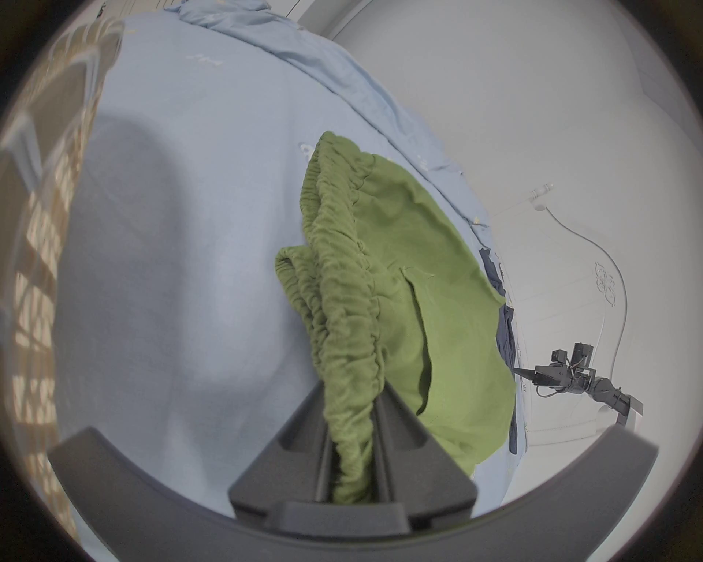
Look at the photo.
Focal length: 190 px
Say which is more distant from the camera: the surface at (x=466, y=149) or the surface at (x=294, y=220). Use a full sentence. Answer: For the surface at (x=466, y=149) versus the surface at (x=294, y=220), the deeper object is the surface at (x=466, y=149).
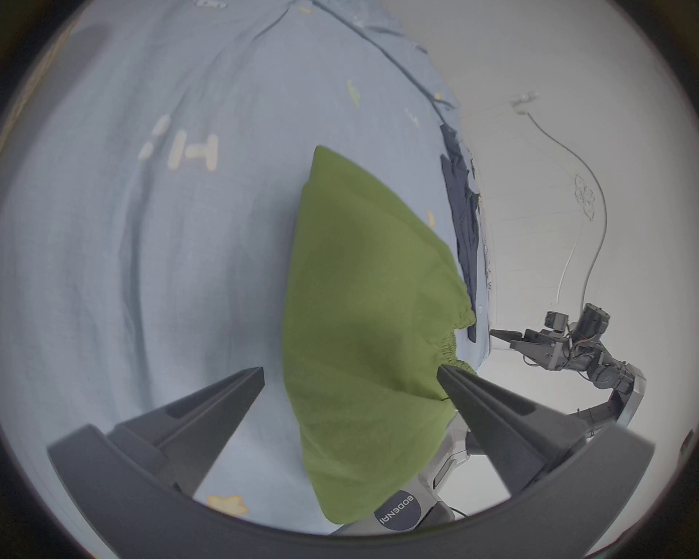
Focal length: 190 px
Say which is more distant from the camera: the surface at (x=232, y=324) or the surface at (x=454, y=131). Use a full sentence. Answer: For the surface at (x=232, y=324) versus the surface at (x=454, y=131), the deeper object is the surface at (x=454, y=131).
